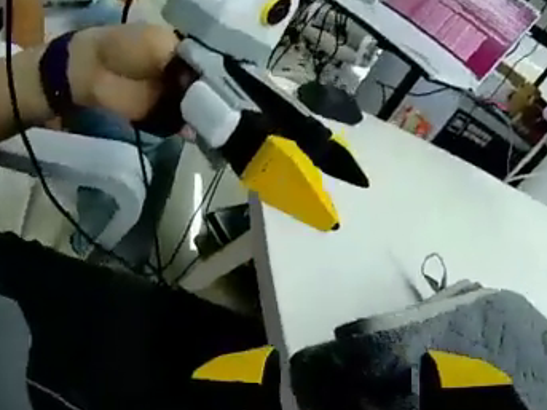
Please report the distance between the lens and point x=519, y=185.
2.291m
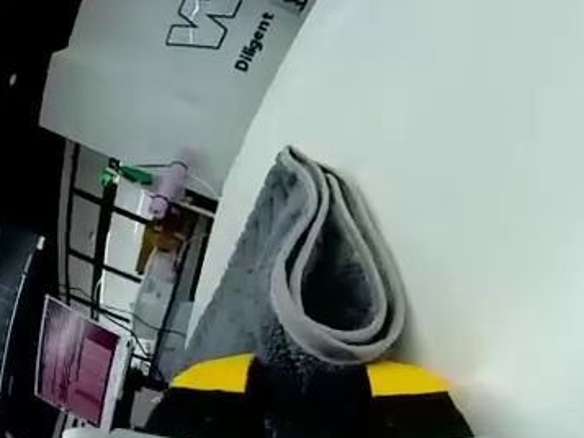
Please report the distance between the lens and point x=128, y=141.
2.682m
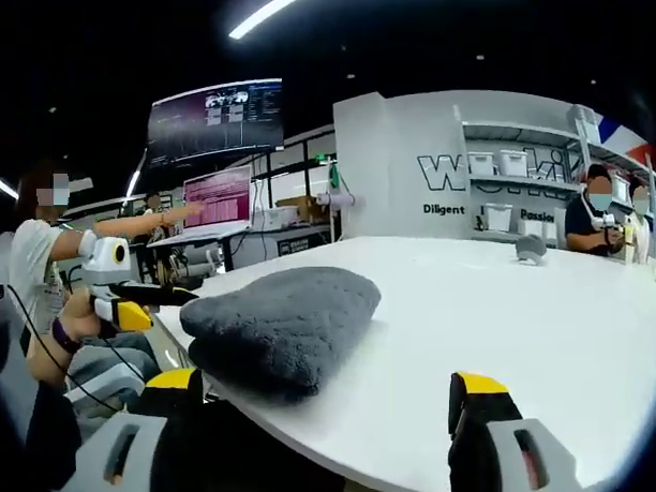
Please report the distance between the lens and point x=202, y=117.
0.709m
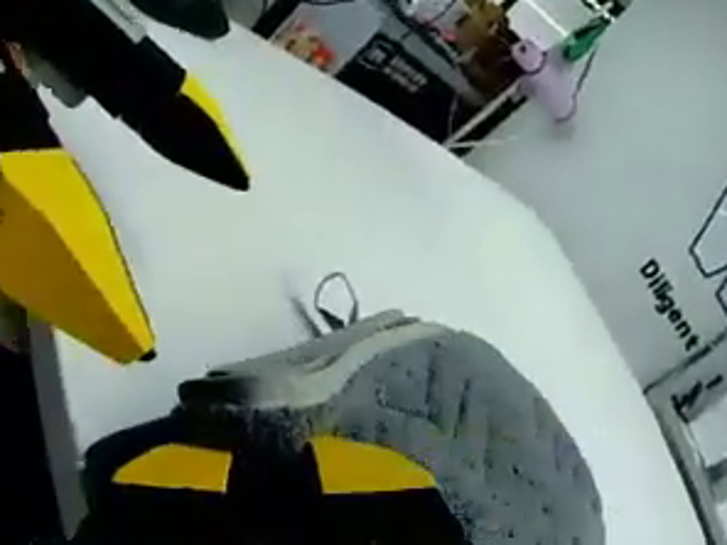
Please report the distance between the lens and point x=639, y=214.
2.471m
